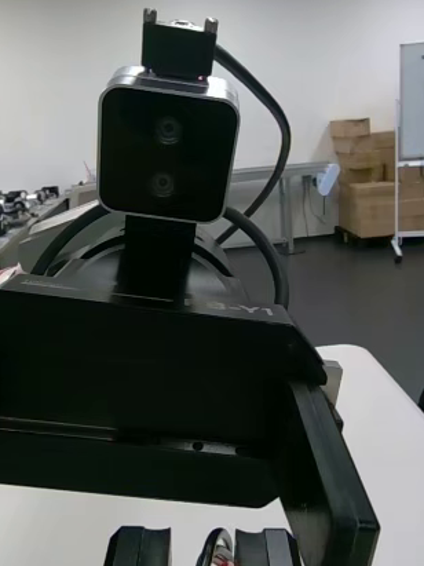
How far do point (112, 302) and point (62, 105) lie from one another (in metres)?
5.428

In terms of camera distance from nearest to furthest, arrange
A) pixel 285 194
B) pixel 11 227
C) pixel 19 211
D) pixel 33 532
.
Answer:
1. pixel 33 532
2. pixel 11 227
3. pixel 19 211
4. pixel 285 194

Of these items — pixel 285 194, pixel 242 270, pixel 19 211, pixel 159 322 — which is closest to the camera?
pixel 159 322

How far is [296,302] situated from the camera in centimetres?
401.9

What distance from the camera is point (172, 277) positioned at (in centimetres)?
19.8

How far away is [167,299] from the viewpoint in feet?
0.565

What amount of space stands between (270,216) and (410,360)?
2903mm

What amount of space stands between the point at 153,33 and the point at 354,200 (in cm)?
516.9

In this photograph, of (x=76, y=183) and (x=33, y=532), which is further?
(x=76, y=183)

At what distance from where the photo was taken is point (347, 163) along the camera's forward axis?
5.246 metres

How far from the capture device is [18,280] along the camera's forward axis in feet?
0.557

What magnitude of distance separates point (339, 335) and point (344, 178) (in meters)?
2.474

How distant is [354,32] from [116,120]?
225.28 inches

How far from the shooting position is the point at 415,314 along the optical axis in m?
3.561

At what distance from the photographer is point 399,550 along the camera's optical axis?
0.592 meters

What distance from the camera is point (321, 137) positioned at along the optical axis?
17.482ft

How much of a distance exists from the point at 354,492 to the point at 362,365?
0.988 metres

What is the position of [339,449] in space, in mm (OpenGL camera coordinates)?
(31, -41, -133)

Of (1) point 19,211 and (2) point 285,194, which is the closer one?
(1) point 19,211

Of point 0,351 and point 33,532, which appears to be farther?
point 33,532

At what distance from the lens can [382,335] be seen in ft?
10.738

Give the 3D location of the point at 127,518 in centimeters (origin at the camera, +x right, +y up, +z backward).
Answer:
(-10.7, -29.6, -67.8)

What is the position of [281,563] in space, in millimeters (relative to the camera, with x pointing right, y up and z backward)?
(12, -49, -94)
